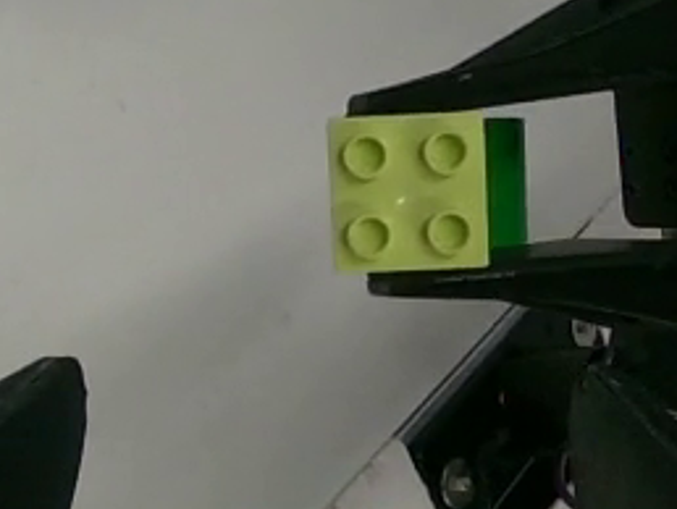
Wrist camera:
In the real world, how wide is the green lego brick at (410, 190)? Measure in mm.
30
